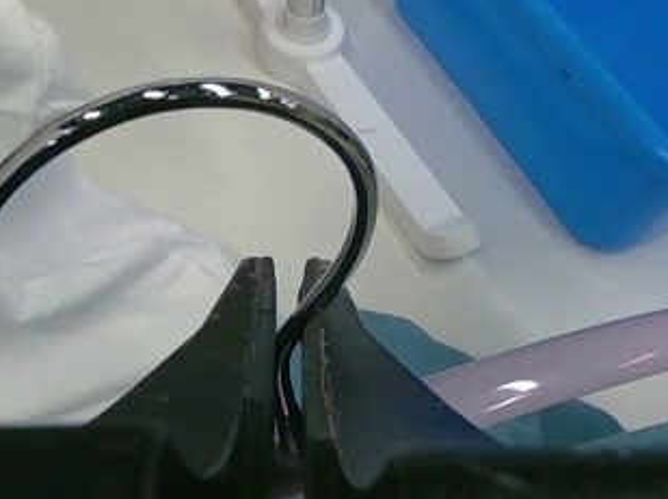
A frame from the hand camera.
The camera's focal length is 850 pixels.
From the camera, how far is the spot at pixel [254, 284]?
0.130 metres
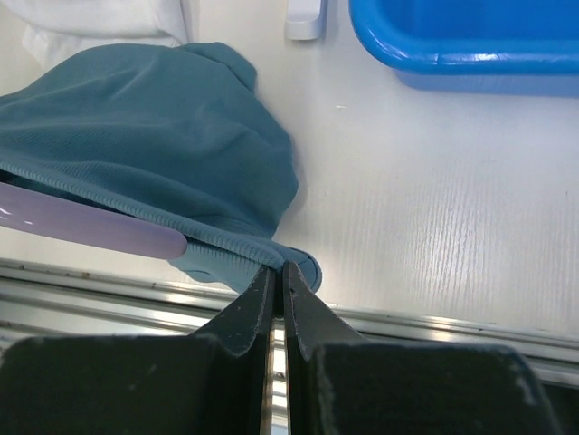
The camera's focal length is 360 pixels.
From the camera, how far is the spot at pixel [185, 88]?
0.284 metres
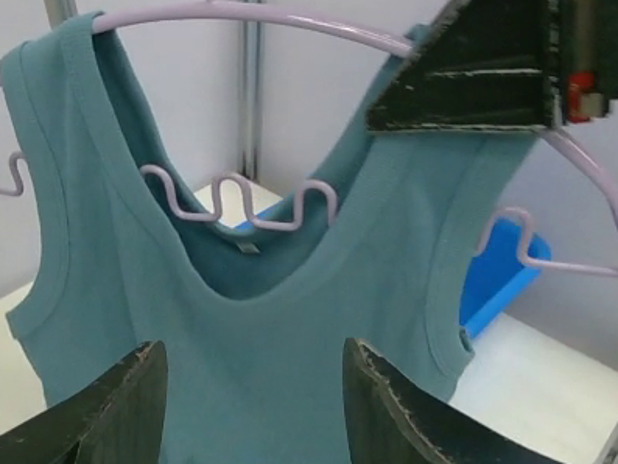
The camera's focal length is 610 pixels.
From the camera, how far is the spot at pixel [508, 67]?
0.248 metres
